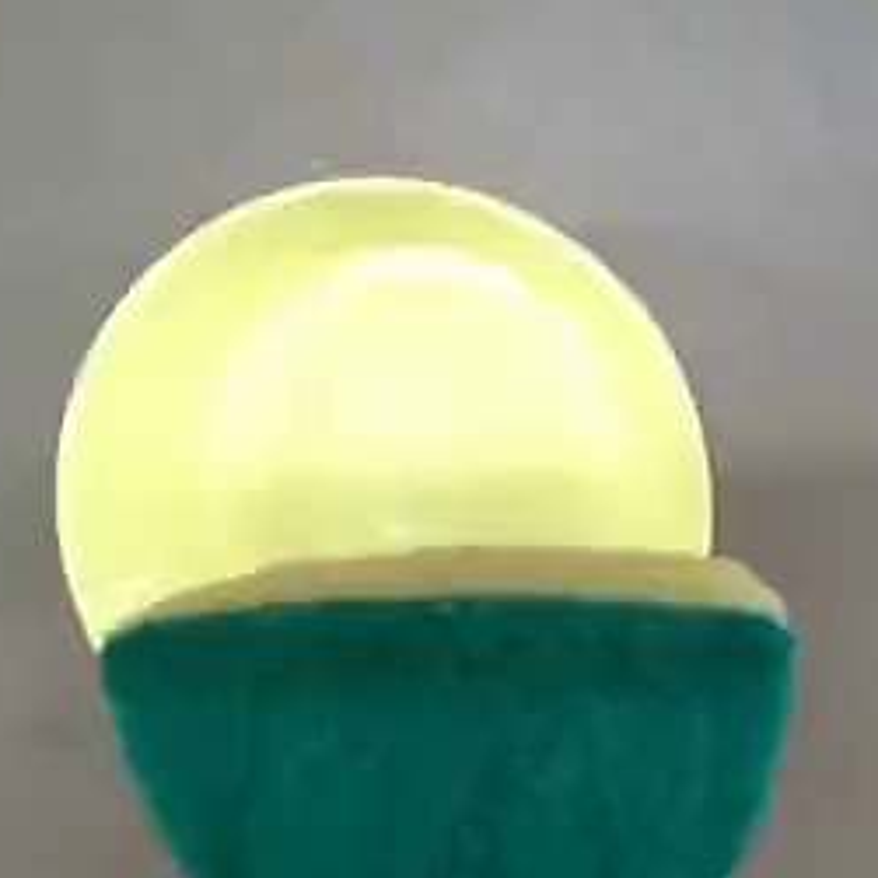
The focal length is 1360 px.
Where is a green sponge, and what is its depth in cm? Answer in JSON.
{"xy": [459, 799], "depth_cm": 11.6}
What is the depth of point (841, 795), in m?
0.301
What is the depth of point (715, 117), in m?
0.276
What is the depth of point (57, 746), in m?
0.300
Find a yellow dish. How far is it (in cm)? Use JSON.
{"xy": [365, 369], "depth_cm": 28.0}
